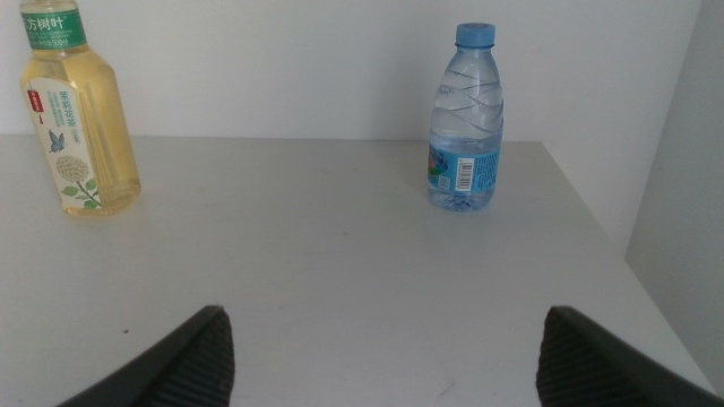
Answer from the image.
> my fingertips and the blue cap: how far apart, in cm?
35.3 centimetres in a straight line.
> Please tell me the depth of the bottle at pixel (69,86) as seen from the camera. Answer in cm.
It's roughly 41.2 centimetres from the lens.
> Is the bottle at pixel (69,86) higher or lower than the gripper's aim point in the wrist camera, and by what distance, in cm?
Go 1.6 centimetres up.
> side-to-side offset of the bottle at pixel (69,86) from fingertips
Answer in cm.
About 24.1 centimetres to the left, I think.
